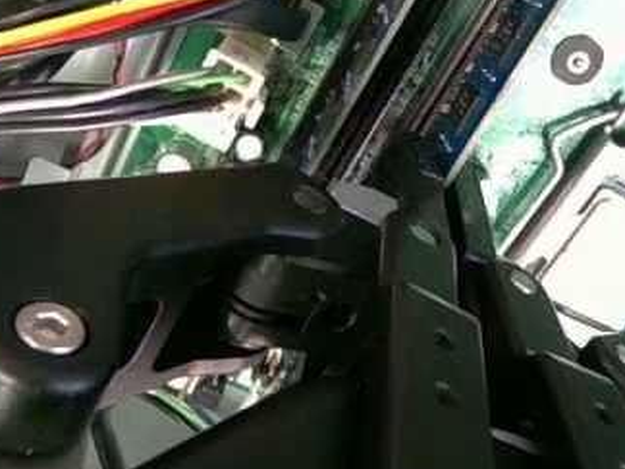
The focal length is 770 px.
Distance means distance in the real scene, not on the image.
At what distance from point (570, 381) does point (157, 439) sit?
16.1cm

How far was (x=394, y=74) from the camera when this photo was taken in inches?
6.67

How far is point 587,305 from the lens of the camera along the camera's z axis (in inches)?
7.69

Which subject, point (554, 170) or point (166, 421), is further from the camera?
point (166, 421)

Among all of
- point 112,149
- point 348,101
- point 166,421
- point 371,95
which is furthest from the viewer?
point 166,421

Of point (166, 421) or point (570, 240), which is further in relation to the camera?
point (166, 421)

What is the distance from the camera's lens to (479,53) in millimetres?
160

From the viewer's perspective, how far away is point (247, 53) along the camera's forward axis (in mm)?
158

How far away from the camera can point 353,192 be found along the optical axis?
14.6 centimetres

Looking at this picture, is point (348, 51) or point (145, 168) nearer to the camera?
point (348, 51)

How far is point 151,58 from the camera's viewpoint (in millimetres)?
179

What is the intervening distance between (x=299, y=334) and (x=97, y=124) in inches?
2.08

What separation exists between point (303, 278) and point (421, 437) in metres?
0.041

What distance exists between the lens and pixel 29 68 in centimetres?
12.9

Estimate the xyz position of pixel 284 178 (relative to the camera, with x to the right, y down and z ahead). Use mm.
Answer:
(-4, -9, 123)

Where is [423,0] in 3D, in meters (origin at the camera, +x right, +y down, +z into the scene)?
(0.024, -0.050, 0.161)

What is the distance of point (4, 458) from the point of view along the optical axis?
2.91 inches

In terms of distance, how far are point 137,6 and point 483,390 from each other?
0.079 meters

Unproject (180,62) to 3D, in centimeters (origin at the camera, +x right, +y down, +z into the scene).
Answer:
(-2.8, -3.7, 16.9)

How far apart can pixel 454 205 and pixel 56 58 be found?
0.080m

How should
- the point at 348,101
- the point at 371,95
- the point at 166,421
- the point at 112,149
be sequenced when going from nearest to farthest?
the point at 348,101
the point at 371,95
the point at 112,149
the point at 166,421

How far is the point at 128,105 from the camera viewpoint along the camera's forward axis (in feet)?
0.448
